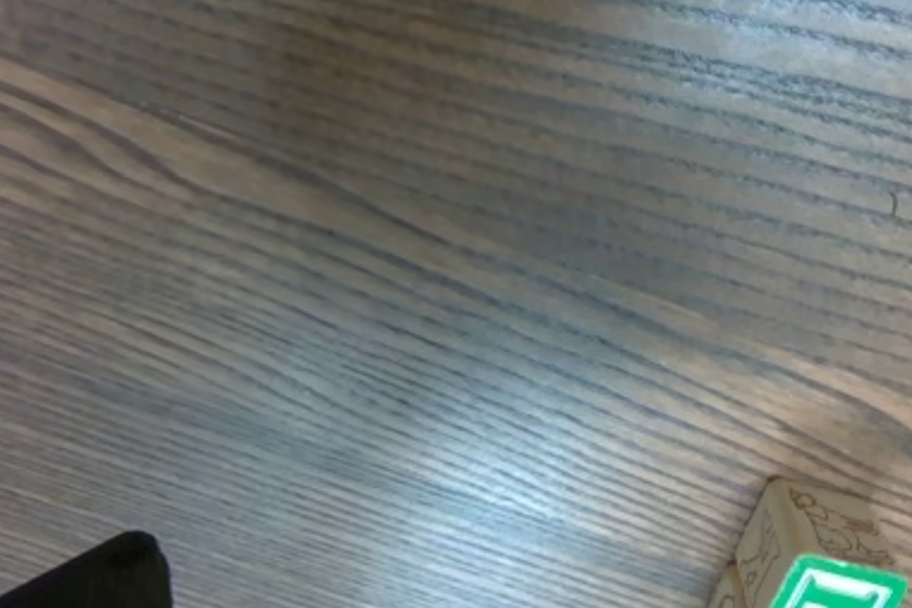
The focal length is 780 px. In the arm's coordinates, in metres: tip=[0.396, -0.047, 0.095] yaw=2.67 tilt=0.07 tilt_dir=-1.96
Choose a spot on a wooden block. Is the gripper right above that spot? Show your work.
Wooden block: pixel (815, 554)
Spot straight below the gripper: (565, 284)
Gap right in the image ≈ 0.060 m
Gap up in the image ≈ -0.057 m
Image right, in the arm's axes = (cos(yaw), sin(yaw)) = (cos(2.67), sin(2.67)) = (-0.891, 0.454)
Image up, in the arm's axes = (-sin(yaw), cos(yaw)) = (-0.454, -0.891)
Move = gap right × image right + gap up × image up = 0.060 × (-0.891, 0.454) + (-0.057) × (-0.454, -0.891) = (-0.028, 0.078) m
Target = tip + move = (0.396, -0.047) + (-0.028, 0.078) = (0.368, 0.031) m
Distance to move = √((-0.028)² + 0.078²) = 0.083 m
Lined up (within 0.02 m)? 0.083 ≥ 0.02, so no
